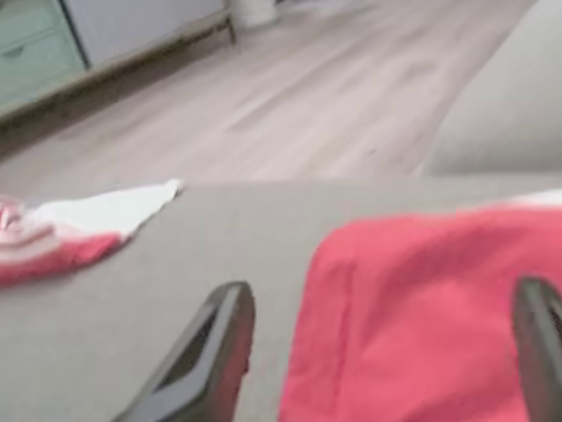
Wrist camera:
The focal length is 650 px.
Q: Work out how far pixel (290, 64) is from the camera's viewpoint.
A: 2.61 meters.
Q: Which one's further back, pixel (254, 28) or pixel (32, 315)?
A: Pixel (254, 28).
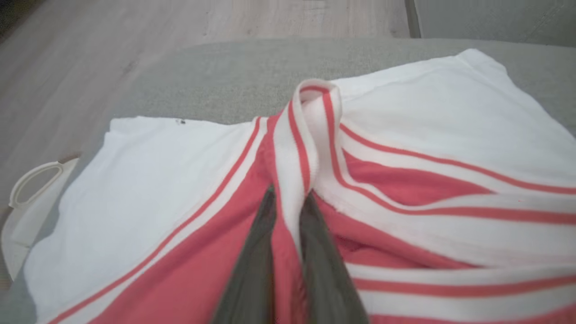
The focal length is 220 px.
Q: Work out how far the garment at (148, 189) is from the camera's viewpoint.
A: 0.13 meters.
